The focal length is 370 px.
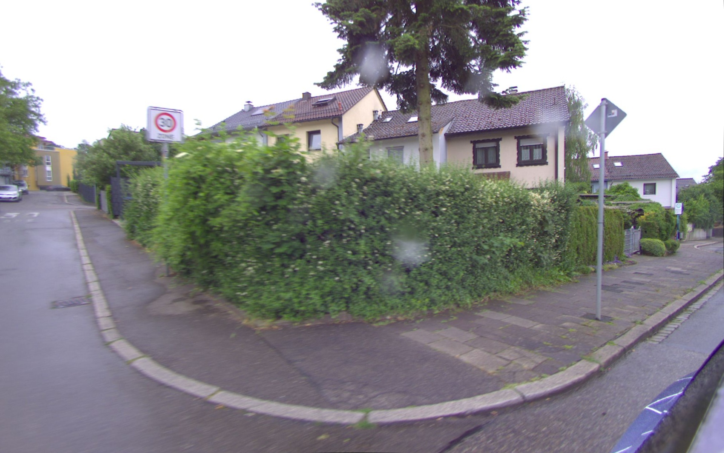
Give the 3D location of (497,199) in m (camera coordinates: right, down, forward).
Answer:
(2.59, -0.40, 6.91)

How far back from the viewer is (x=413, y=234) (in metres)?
5.50

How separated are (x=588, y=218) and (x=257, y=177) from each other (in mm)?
9437

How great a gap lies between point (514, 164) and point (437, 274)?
16745mm

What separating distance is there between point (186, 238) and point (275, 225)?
1.65 m

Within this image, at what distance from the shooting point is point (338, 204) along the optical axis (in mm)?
4976

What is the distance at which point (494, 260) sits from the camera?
22.8 ft

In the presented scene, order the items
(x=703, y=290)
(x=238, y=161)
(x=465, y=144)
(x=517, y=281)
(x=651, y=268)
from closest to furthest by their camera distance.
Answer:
(x=238, y=161)
(x=517, y=281)
(x=703, y=290)
(x=651, y=268)
(x=465, y=144)

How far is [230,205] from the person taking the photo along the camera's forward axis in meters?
5.20

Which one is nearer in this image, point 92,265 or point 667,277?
point 92,265

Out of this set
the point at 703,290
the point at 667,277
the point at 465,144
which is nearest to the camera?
the point at 703,290

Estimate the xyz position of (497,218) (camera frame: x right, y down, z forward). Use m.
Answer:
(2.58, -0.06, 6.89)

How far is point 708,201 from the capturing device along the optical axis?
3982 cm

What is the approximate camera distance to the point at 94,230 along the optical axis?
14.5 metres

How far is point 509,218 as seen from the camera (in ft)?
23.6

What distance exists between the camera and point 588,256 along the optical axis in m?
10.5

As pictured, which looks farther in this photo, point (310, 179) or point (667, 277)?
point (667, 277)

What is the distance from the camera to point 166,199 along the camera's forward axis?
18.4ft

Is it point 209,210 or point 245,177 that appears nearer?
point 245,177

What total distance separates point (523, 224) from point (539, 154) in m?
14.2

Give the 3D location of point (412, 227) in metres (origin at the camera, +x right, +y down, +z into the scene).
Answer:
(0.83, 0.08, 5.62)

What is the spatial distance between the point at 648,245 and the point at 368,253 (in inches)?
661

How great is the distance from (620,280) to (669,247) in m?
10.2
